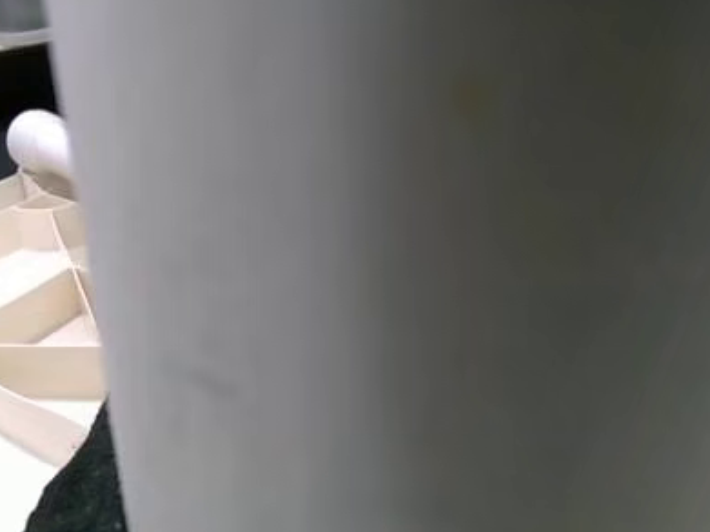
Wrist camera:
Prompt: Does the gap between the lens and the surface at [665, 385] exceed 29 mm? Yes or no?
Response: Yes

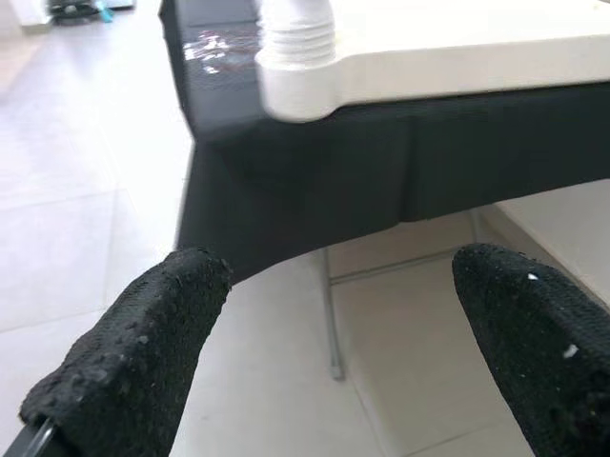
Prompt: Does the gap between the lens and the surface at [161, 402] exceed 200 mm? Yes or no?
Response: No

